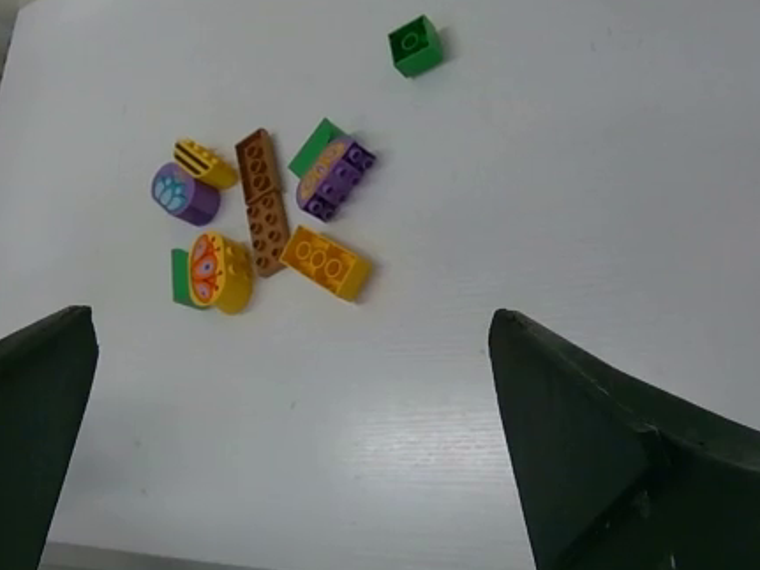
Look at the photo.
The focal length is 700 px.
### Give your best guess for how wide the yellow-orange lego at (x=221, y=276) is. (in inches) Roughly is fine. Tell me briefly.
Measured across, the yellow-orange lego at (x=221, y=276) comes to 2 in.

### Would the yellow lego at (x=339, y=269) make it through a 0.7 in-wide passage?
no

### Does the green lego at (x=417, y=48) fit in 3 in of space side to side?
yes

